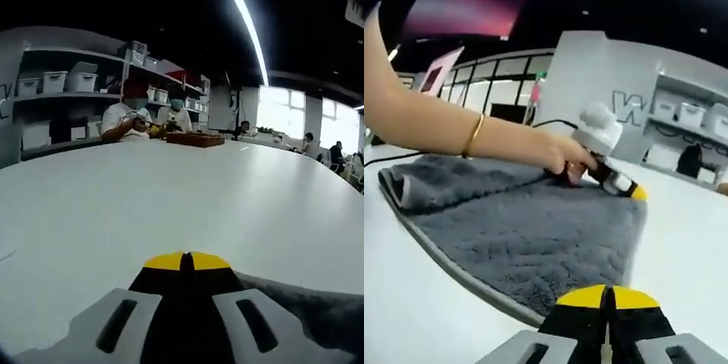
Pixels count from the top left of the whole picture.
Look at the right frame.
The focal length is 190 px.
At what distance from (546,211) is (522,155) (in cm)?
8.1

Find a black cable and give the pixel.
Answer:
(370, 162)

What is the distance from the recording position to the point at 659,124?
2231mm

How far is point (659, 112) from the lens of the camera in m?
1.880

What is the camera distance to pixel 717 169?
69.03 inches

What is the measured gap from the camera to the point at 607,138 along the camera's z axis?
273mm

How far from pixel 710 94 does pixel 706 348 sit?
257.5cm

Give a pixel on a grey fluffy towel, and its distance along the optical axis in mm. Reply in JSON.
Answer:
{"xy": [527, 234], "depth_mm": 166}

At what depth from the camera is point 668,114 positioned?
183.1 cm

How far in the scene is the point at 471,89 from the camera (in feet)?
14.695

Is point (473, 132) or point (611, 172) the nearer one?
point (473, 132)

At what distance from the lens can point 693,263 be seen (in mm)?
148

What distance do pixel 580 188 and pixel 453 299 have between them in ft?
0.867

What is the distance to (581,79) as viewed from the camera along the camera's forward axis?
102.76 inches

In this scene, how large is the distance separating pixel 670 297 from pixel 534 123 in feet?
10.015

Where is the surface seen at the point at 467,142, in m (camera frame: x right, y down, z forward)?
(-0.100, -0.049, 0.224)

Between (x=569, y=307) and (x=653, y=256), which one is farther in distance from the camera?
(x=653, y=256)

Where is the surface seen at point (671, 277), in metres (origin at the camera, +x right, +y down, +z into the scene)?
(0.107, 0.086, 0.129)

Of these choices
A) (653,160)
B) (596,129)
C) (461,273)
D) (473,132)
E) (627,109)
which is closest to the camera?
(461,273)
